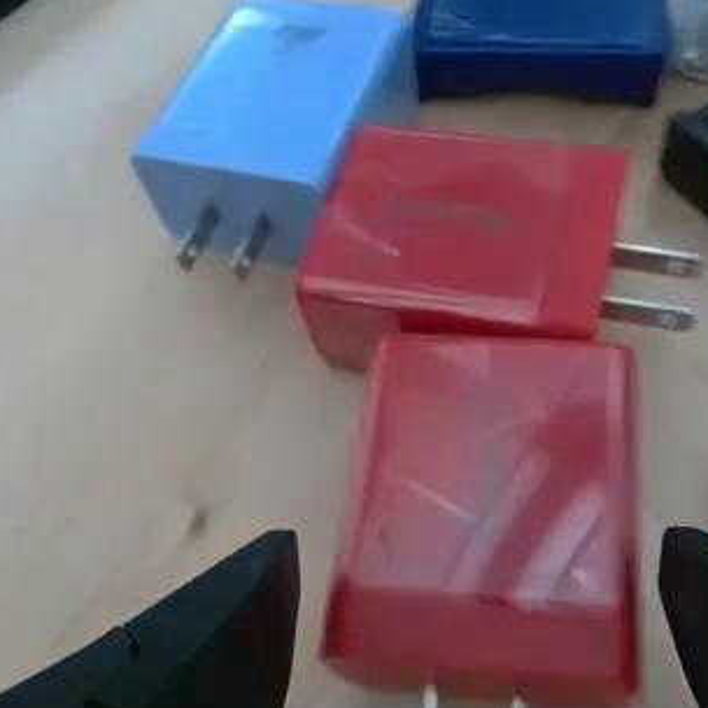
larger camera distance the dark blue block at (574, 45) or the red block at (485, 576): dark blue block
